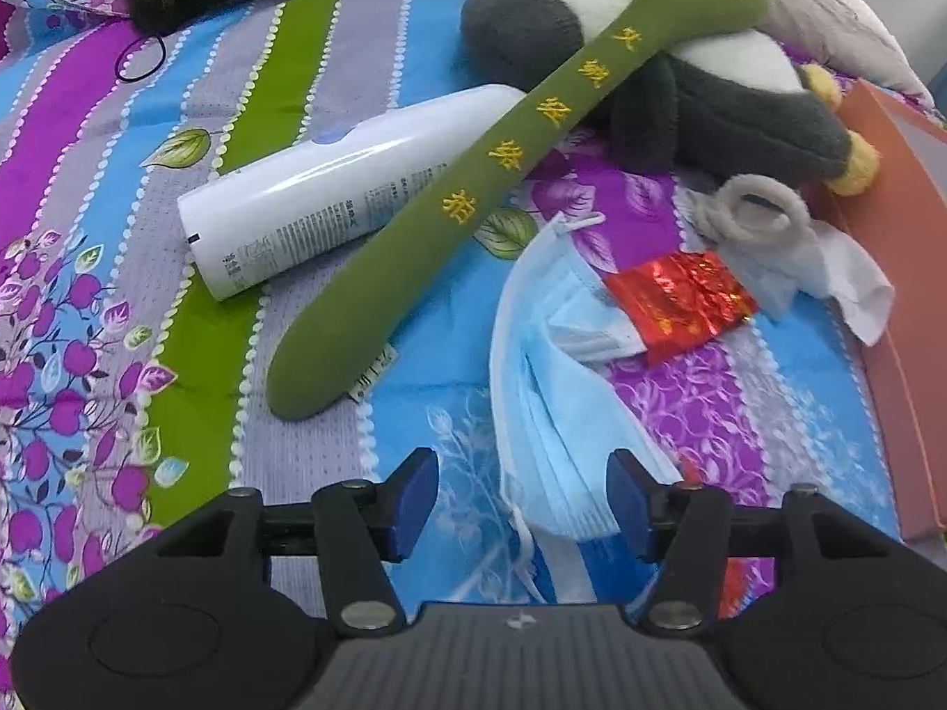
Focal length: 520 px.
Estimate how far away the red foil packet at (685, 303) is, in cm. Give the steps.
Real size ≈ 5.8 cm
Edges: (660, 255), (706, 343)
Size in the image = √((706 − 660)² + (343 − 255)²) = 99 px
Depth = focal length × real size / size in the image = 520 × 5.8 / 99 = 30.5 cm
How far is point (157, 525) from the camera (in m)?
0.16
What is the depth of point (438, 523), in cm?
20.6
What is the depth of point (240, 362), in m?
0.22
